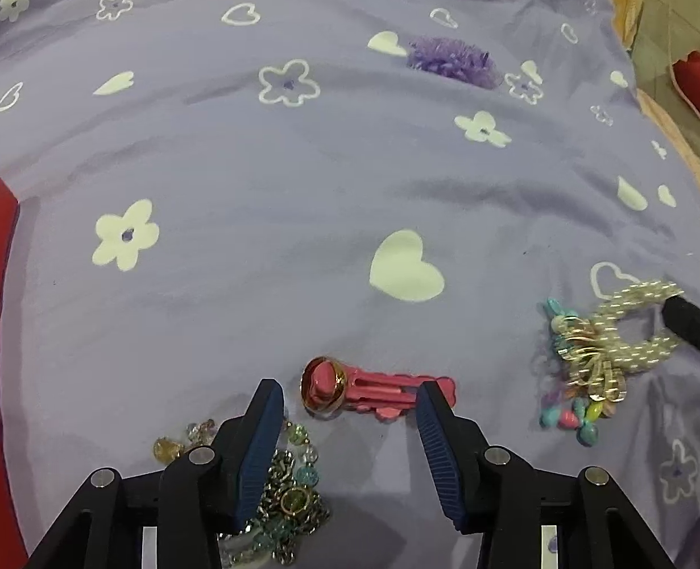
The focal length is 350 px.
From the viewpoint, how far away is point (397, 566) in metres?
0.10

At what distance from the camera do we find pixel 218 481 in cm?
6.9

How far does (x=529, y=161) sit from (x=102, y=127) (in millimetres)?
303

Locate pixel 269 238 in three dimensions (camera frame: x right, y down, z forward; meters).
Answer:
(-0.039, -0.023, 0.166)

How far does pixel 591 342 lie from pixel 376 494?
131 mm

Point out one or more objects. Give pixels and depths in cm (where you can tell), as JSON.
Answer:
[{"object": "gold ring", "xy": [339, 399]}, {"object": "beaded chain bracelet", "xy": [280, 501]}, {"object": "purple scrunchie", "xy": [451, 60], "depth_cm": 23.7}]

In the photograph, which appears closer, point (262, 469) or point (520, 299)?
point (262, 469)

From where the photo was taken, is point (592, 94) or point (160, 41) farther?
point (592, 94)

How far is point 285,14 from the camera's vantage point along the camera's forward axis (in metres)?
0.27

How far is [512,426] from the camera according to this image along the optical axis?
13.6 centimetres

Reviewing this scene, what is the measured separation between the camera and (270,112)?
20.4cm

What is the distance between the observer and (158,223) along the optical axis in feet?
0.53

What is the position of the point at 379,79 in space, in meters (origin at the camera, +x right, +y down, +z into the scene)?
(0.021, -0.152, 0.228)

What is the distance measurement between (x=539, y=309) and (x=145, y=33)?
38.6 cm

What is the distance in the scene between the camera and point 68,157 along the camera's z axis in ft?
0.56

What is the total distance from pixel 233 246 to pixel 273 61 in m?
0.16

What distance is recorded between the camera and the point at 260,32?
0.25 m
